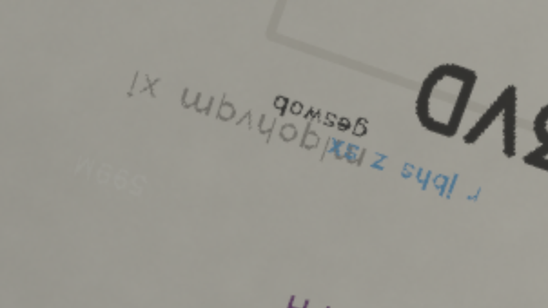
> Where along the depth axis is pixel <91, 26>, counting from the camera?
Around 5.3 in.
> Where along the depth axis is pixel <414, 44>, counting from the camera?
Around 5.4 in.
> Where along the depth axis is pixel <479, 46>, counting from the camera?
Around 5.4 in.
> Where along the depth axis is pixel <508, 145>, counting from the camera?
Around 5.5 in.
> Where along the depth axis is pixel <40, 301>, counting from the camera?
Around 5.6 in.
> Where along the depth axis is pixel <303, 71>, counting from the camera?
Around 5.4 in.
